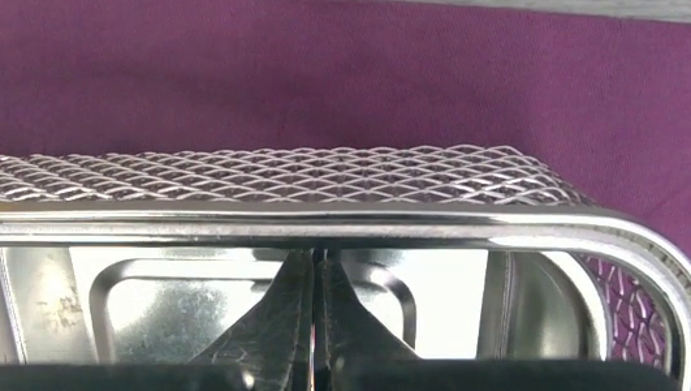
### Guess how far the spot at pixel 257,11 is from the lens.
0.140 m

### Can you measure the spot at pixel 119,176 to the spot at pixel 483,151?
0.082 m

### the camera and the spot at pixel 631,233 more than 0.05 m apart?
yes

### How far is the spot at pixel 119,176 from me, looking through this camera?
0.117 m

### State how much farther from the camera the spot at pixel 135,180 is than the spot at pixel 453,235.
0.028 m

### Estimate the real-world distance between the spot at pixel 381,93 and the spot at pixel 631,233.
0.078 m

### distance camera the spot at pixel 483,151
0.134 m

